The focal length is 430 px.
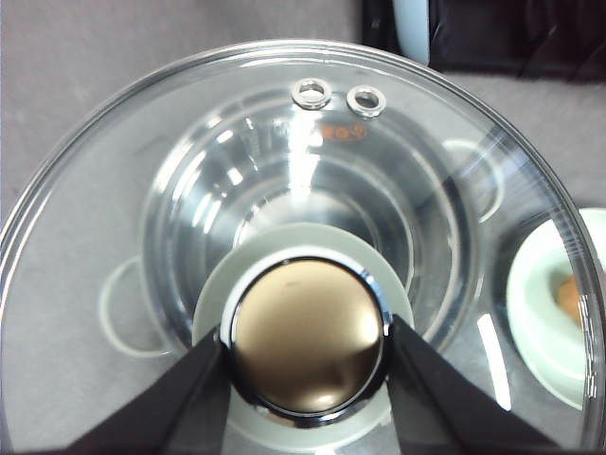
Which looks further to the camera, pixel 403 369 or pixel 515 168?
pixel 515 168

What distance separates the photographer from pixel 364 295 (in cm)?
11.0

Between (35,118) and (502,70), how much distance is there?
51.3 centimetres

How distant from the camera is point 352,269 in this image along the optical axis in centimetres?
11.2

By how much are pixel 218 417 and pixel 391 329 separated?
49 mm

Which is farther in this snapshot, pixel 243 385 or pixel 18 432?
pixel 18 432

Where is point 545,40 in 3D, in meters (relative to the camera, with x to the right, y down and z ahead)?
(0.245, -0.199, 0.460)

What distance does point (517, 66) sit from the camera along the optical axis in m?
0.486

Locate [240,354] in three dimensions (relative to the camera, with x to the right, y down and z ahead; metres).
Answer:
(-0.018, 0.031, 0.106)

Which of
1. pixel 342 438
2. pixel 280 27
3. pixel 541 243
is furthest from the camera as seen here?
pixel 280 27

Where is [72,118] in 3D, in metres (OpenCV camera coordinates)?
(-0.257, -0.114, 0.458)

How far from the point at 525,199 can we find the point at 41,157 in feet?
1.509

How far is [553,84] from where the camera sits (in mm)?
503

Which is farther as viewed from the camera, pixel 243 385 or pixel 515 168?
pixel 515 168

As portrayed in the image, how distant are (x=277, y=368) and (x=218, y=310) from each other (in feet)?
0.094

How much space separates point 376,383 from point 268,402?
0.027 m

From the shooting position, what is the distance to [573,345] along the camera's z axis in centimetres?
43.6

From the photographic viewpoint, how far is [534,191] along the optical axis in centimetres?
18.2

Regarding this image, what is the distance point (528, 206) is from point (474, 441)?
13.8 cm

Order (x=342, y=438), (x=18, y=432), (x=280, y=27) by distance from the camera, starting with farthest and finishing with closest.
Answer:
(x=280, y=27), (x=18, y=432), (x=342, y=438)

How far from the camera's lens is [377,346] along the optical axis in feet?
0.352

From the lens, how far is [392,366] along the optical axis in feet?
0.365

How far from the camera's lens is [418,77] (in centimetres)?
17.4
